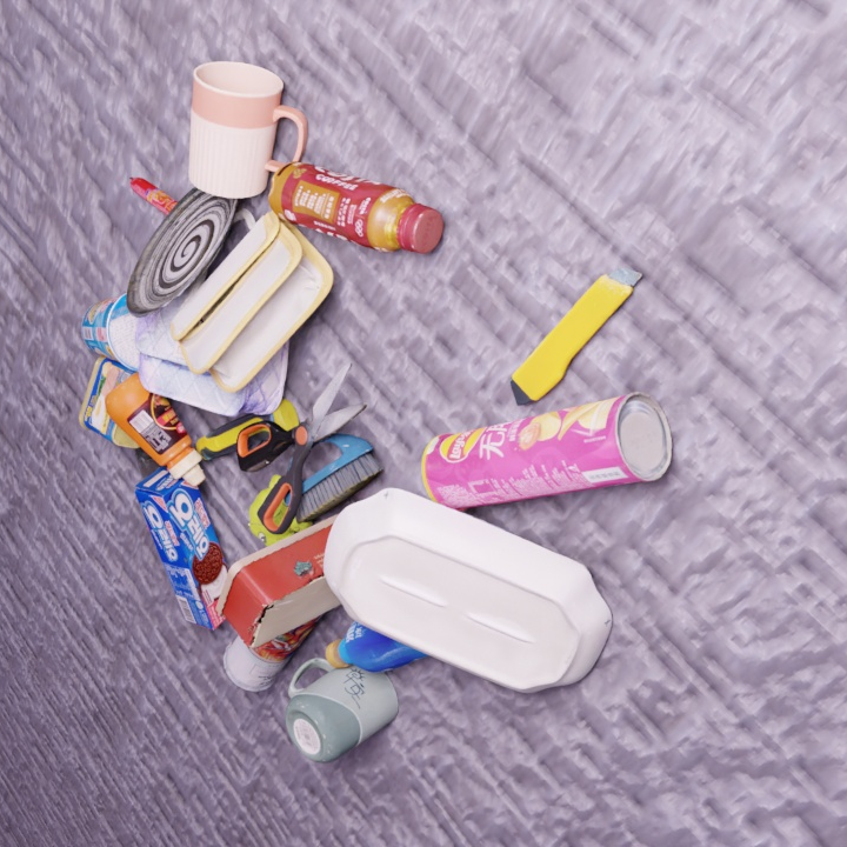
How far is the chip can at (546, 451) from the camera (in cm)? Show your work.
Opposite edges: (419, 472), (671, 434)
True size across the view: about 21.3 cm
Size in the image = sqrt((671 - 419)^2 + (472 - 434)^2) = 255 px
Focal length: about 1080 px
Distance from the camera = focal length * true size / size in the image = 1080 * 21.3 / 255 = 90.2 cm
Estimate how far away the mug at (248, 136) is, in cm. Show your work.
Opposite edges: (243, 62), (243, 199)
True size across the view: about 13.1 cm
Size in the image = 199 - 62 = 137 px
Distance from the camera = focal length * true size / size in the image = 1080 * 13.1 / 137 = 103.3 cm
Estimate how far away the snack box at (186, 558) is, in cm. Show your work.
Opposite edges: (158, 468), (219, 626)
True size across the view: about 20.8 cm
Size in the image = sqrt((219 - 158)^2 + (626 - 468)^2) = 169 px
Distance from the camera = focal length * true size / size in the image = 1080 * 20.8 / 169 = 132.9 cm
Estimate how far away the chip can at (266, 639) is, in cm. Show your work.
Opposite edges: (323, 576), (234, 683)
True size across the view: about 16.3 cm
Size in the image = sqrt((323 - 234)^2 + (683 - 576)^2) = 139 px
Distance from the camera = focal length * true size / size in the image = 1080 * 16.3 / 139 = 126.6 cm
